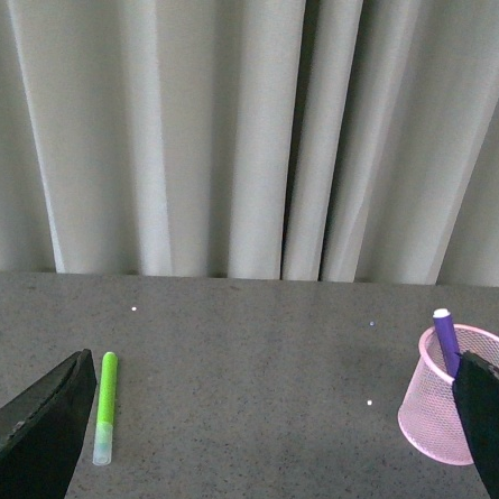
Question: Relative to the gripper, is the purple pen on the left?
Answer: no

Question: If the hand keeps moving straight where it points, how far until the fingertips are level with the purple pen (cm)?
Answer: 24.7 cm

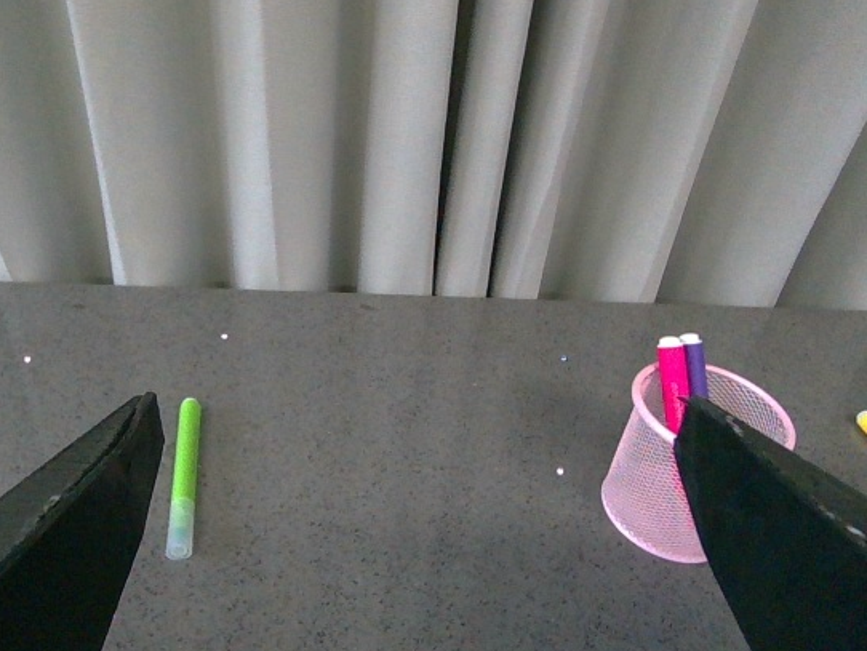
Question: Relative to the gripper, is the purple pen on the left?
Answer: no

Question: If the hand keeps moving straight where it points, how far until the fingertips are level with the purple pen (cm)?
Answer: 22.3 cm

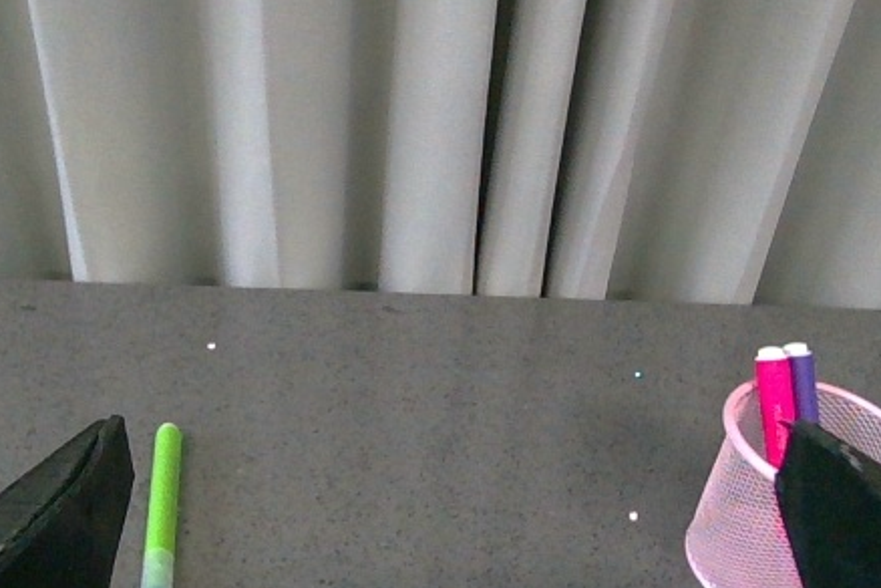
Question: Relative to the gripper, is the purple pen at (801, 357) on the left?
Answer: no

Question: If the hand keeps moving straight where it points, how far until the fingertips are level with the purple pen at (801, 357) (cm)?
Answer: 22.6 cm

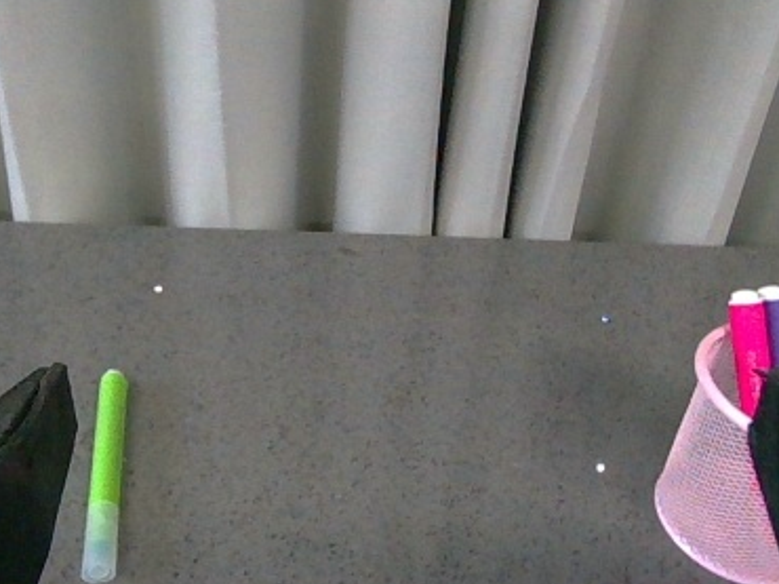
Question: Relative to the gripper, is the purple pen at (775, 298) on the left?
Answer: no

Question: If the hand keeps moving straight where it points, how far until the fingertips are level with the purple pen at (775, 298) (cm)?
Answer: 22.8 cm

